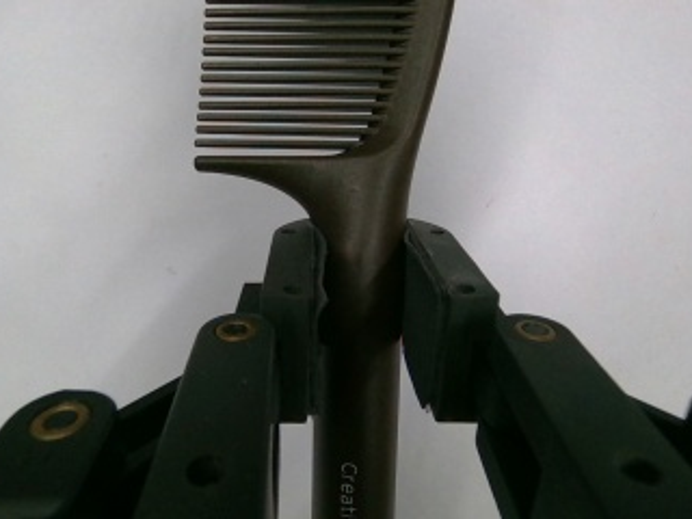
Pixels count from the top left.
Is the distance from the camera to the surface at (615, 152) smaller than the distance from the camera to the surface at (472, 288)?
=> no
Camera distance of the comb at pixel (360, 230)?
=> 9.6 cm
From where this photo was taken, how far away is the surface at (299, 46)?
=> 9.3 cm
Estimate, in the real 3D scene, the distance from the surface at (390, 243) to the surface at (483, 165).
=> 8.1 cm
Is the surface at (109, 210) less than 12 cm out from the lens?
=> no
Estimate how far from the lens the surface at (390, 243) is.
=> 9.9 cm
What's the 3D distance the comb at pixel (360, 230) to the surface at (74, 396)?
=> 5.8 cm
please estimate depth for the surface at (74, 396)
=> 6.2 cm
